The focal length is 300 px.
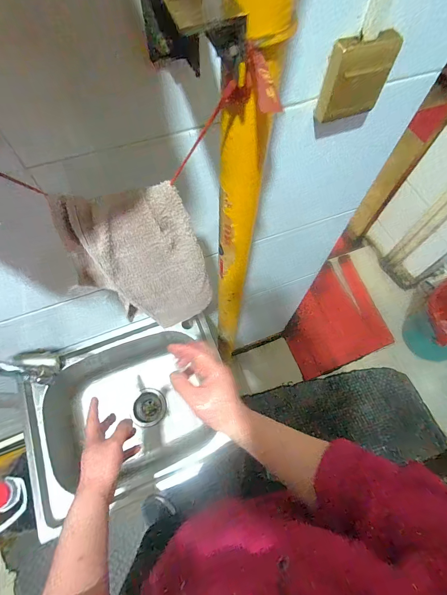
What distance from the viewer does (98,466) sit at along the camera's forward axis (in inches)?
17.79

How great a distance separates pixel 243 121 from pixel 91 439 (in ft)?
1.67

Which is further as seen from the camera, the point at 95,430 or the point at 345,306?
the point at 345,306

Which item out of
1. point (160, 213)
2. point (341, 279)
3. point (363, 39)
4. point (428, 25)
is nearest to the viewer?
point (160, 213)

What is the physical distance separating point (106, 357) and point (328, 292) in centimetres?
138.4

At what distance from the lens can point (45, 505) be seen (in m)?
0.65

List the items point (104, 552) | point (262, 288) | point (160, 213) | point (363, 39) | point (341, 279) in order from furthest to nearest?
1. point (341, 279)
2. point (262, 288)
3. point (104, 552)
4. point (363, 39)
5. point (160, 213)

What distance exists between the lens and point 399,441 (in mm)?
1456

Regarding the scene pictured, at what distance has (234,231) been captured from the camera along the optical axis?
0.39 metres

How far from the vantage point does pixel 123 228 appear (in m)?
0.30

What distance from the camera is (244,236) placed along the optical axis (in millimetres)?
421

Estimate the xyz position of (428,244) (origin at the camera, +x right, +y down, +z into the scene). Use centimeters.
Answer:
(103.8, -27.1, 151.9)

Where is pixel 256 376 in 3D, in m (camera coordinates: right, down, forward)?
(0.168, 0.407, 1.530)

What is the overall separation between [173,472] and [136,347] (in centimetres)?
33.7

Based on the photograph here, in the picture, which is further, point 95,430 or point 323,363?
point 323,363

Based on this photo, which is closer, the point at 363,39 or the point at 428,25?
the point at 363,39

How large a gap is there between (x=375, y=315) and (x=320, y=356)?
1.311ft

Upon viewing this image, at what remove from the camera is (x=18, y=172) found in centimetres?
34.5

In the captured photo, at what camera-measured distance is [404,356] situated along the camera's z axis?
1646 mm

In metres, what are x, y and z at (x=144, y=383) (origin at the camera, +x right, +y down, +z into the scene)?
(-0.241, 0.262, 0.915)

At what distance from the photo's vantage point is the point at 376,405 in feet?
5.03

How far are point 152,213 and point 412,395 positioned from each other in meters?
1.65

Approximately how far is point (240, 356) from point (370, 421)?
0.75 meters
